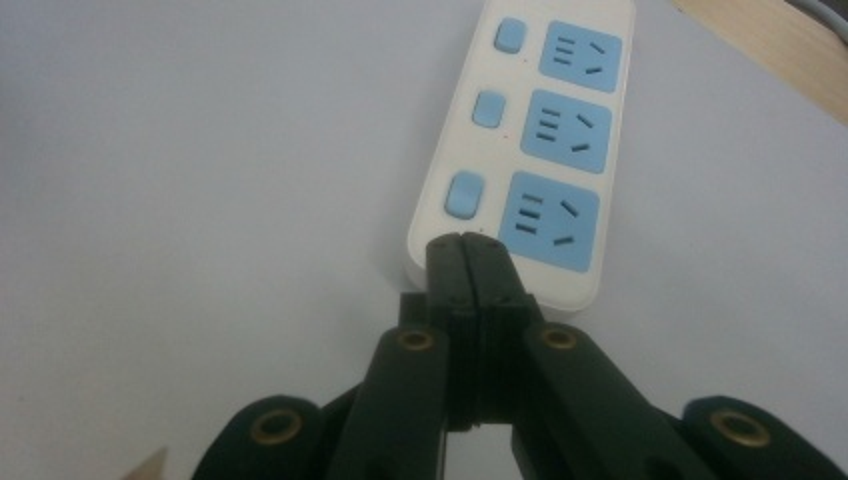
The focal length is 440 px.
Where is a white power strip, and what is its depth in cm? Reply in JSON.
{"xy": [523, 169], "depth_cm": 17.1}
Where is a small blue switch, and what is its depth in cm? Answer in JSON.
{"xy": [467, 185], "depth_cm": 16.5}
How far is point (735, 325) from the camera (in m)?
0.186
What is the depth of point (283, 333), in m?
0.171
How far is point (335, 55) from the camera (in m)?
0.223
